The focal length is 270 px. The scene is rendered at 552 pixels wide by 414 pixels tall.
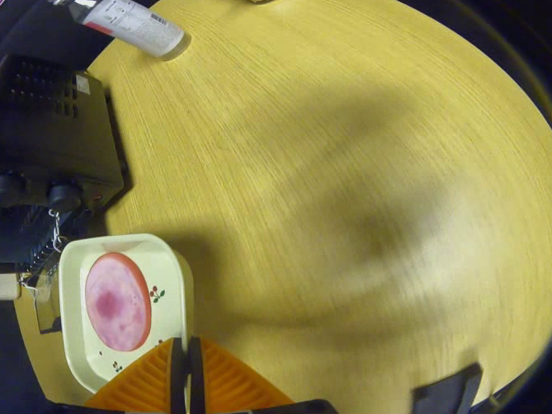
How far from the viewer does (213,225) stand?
0.739 ft

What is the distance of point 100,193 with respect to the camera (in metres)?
0.240

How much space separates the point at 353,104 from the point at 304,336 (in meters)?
0.201

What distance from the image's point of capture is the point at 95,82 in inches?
11.25

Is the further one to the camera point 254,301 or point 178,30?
point 178,30

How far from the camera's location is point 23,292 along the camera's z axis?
0.428 metres

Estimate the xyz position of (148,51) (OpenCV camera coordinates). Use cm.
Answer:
(-13.2, -22.6, 25.3)

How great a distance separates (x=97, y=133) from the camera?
0.242 metres

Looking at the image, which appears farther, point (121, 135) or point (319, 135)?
point (121, 135)

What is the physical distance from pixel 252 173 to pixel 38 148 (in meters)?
0.191

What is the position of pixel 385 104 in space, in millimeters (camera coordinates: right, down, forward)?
(90, -88, 180)

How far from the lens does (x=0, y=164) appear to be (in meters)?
0.128

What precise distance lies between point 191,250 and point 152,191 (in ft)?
0.284

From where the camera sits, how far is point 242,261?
211mm

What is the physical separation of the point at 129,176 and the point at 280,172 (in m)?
0.183

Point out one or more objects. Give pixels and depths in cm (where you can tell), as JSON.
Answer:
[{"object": "pink ham slice", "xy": [117, 301]}, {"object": "wooden table", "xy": [351, 172], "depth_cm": 18.7}, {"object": "black toaster oven", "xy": [37, 148], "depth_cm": 16.2}, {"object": "bottle", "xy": [128, 22]}, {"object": "white plate", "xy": [173, 271]}]

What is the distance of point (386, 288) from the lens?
16.8 centimetres

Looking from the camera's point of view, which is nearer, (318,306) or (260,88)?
(318,306)
